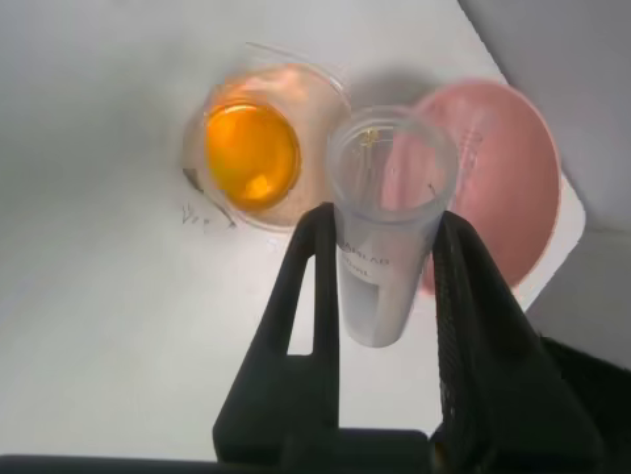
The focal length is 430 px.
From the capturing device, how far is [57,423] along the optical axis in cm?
27.5

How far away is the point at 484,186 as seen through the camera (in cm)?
33.6

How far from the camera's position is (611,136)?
1.064 feet

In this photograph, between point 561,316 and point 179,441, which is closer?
point 179,441

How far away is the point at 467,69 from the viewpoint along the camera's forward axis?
0.345m

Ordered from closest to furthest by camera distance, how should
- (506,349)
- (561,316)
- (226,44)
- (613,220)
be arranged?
1. (506,349)
2. (226,44)
3. (613,220)
4. (561,316)

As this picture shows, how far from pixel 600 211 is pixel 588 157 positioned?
7.2cm

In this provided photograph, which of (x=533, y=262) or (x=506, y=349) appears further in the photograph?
(x=533, y=262)

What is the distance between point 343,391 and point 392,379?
0.045 metres

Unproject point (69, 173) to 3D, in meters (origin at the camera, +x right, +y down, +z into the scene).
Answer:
(-0.144, -0.037, 0.261)

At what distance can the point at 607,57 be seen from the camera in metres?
0.279

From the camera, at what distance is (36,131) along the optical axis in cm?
25.3

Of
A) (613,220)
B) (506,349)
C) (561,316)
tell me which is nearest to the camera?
(506,349)

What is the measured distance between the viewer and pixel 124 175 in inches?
10.65

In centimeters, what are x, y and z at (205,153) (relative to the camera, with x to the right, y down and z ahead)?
(-7.0, -5.4, 28.4)

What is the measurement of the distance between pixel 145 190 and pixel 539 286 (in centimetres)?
36.3

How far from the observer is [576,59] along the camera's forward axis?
0.298 meters

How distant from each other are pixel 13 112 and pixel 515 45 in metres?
0.347

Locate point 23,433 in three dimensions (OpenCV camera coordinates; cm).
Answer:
(-17.7, 11.9, 26.9)

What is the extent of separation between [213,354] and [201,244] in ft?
0.256

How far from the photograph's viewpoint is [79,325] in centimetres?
27.2

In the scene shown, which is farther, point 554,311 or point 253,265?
point 554,311

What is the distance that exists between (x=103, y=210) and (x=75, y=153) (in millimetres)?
36
